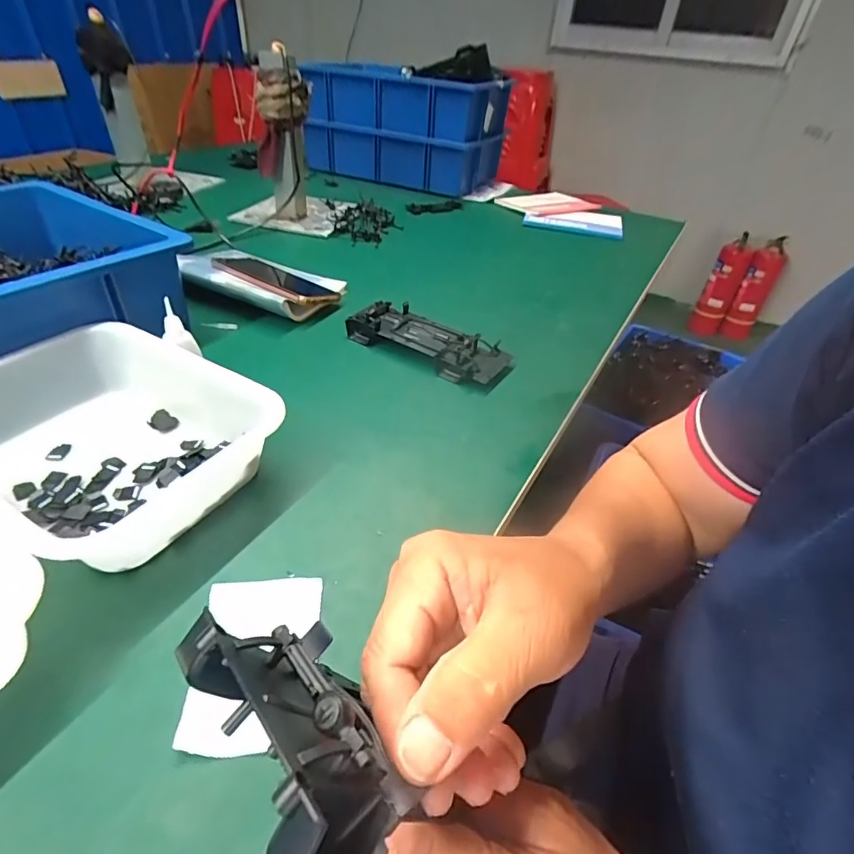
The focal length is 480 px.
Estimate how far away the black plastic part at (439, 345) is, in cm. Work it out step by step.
Edges: (355, 313), (506, 375)
Real size ≈ 19.1 cm
Apparent size = sqrt((506 - 355)^2 + (375 - 313)^2) = 163 px
Distance = focal length * real size / apparent size = 480 * 19.1 / 163 = 56.2 cm
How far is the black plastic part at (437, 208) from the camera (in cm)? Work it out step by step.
Edges: (406, 209), (462, 205)
Real size ≈ 12.0 cm
Apparent size = sqrt((462 - 406)^2 + (209 - 205)^2) = 56 px
Distance = focal length * real size / apparent size = 480 * 12.0 / 56 = 102.9 cm
